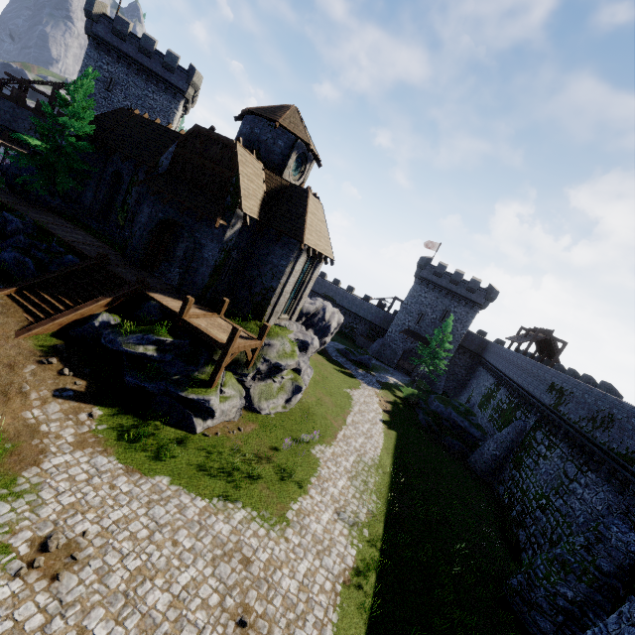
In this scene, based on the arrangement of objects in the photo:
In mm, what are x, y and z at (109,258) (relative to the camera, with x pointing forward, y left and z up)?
(17281, 11314, 3213)

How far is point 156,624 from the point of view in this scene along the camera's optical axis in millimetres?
7633

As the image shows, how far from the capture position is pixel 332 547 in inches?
479

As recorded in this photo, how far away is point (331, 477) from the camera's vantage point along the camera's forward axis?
16.2 m

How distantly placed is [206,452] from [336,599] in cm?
715

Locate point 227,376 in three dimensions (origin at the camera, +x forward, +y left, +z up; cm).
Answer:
(1678, 475, -312)

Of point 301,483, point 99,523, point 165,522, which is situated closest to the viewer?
point 99,523

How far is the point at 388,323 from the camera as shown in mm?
52719

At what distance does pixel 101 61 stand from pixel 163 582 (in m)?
47.9

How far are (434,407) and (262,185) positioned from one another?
26.4m

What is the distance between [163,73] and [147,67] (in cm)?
163

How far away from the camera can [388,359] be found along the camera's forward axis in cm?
4950

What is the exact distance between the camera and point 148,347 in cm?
1400

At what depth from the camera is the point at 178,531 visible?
9.94 m

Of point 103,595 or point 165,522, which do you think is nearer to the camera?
point 103,595

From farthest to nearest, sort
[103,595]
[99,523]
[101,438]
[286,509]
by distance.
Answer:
[286,509], [101,438], [99,523], [103,595]

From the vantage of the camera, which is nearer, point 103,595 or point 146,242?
point 103,595

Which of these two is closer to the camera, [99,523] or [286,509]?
[99,523]

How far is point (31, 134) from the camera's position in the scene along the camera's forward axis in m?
36.0

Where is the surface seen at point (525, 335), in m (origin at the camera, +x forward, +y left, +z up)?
(37.38, -24.47, -2.16)

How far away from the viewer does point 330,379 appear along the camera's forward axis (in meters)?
29.1

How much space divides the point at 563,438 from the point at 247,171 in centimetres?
2517

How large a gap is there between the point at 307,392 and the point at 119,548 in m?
15.1
